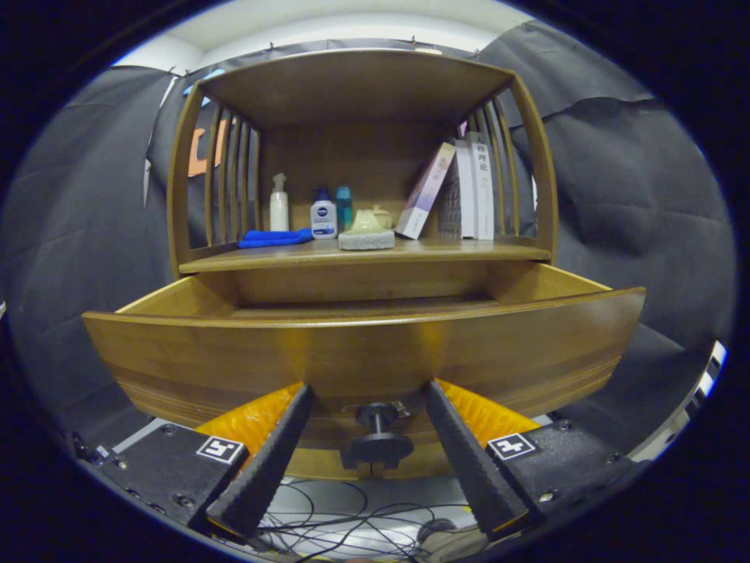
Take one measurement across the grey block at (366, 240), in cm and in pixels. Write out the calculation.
Actual span ≈ 7.0 cm
Opposite edges: (338, 243), (394, 239)
Apparent span = √((394 - 338)² + (243 - 239)²) = 56 px
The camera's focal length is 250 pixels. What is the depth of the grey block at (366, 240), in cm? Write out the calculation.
Distance from the camera = focal length × actual span / apparent span = 250 × 7.0 / 56 = 31.2 cm
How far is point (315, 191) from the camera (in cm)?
58.6
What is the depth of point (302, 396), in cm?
12.2
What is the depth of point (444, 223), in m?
0.57
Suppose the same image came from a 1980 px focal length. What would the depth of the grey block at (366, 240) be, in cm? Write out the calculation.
Distance from the camera = focal length × actual span / apparent span = 1980 × 7.0 / 56 = 247.5 cm
